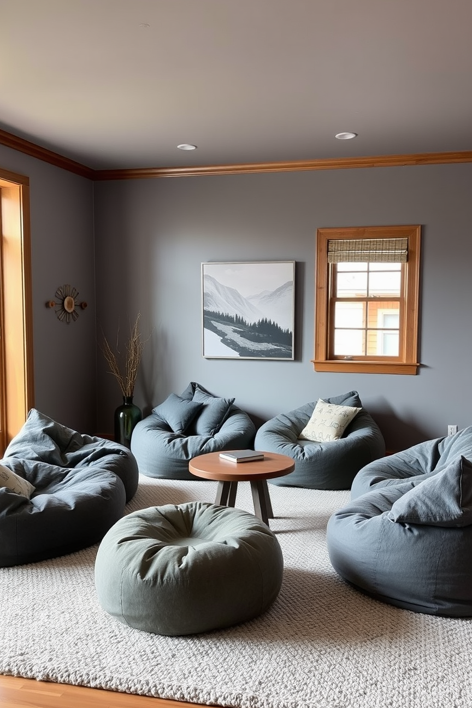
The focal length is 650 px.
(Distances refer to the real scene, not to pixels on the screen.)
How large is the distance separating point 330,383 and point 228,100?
2.80 m

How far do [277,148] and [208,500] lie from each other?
2977mm

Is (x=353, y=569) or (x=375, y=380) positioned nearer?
(x=353, y=569)

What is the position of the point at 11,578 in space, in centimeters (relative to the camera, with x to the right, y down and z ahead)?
(-113, 113, 325)

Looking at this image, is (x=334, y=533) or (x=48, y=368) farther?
(x=48, y=368)

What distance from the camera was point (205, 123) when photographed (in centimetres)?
478

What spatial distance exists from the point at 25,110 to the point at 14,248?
1.29 meters

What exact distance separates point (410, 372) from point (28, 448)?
10.9 feet

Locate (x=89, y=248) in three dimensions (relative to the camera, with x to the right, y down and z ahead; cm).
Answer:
(-147, -106, 653)

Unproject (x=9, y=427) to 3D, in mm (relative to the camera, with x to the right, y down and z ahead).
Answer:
(-1935, 629, 5537)

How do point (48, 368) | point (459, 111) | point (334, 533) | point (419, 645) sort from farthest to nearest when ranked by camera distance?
point (48, 368)
point (459, 111)
point (334, 533)
point (419, 645)

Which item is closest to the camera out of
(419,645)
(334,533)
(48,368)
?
(419,645)

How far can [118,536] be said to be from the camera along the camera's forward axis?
2982 millimetres

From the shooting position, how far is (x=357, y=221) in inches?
232

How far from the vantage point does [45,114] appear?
460 centimetres

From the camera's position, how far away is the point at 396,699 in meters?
2.24

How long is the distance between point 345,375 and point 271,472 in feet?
7.82

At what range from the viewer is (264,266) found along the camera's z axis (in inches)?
239

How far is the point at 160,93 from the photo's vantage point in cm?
413

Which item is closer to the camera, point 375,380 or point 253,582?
point 253,582

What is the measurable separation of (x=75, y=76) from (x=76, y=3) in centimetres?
95

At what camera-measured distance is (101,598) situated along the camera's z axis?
9.29ft

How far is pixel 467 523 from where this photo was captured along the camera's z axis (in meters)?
2.81
